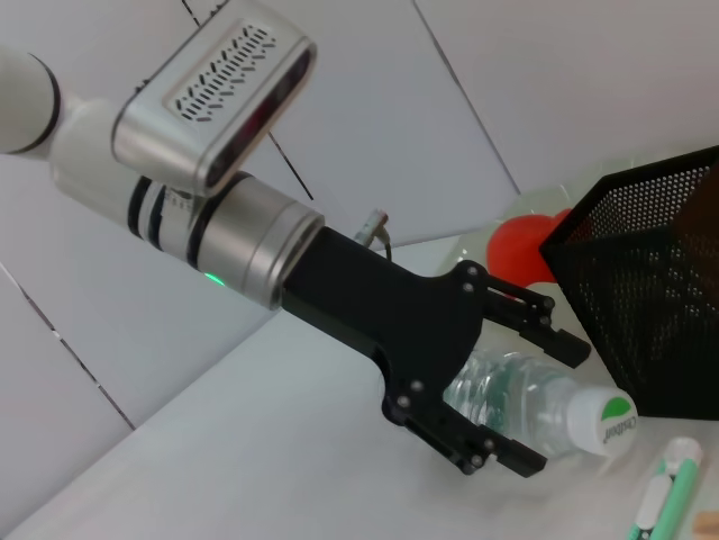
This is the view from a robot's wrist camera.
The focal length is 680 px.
(1) Which of the two, the spot at pixel (418, 444) or the spot at pixel (346, 179), is further from the camera? Reply in plain English.
Solution: Of the spot at pixel (418, 444) and the spot at pixel (346, 179), the more remote from the camera is the spot at pixel (346, 179).
(2) Is the spot at pixel (545, 286) less than 1000mm away from where the picture was taken? Yes or no?
Solution: yes
(3) How far into the scene is the spot at pixel (314, 119), counting from the camera? Use mm. Reply in plain English.
Solution: From the viewpoint of this photo, the spot at pixel (314, 119) is 914mm away.
(4) How much more depth does the spot at pixel (220, 357) have than the spot at pixel (588, 224)? Use mm. Reply in plain English.
Solution: Along the viewing axis, the spot at pixel (220, 357) lies beyond the spot at pixel (588, 224) by 620mm.
(5) please estimate depth for the spot at pixel (142, 424)
Use mm. Reply in plain English.
Solution: Judging by eye, the spot at pixel (142, 424) is 920mm from the camera.
(6) Distance between the spot at pixel (220, 357) and the spot at pixel (588, 224) please
Use mm. Reply in plain English.
Solution: From the spot at pixel (220, 357) to the spot at pixel (588, 224) it is 716mm.
